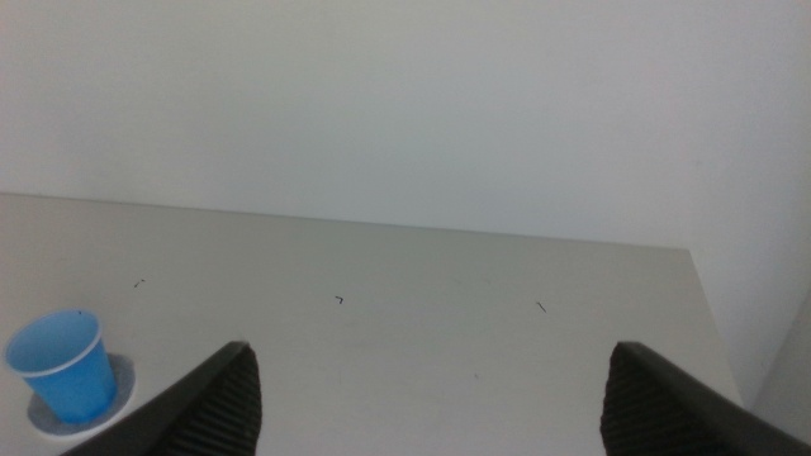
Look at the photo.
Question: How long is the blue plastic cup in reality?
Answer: 9.1 centimeters

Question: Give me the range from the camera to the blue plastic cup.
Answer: 46.4 centimeters

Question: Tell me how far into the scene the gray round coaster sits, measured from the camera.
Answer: 48.5 centimeters

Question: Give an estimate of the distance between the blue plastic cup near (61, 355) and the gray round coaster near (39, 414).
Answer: 6.7 centimeters

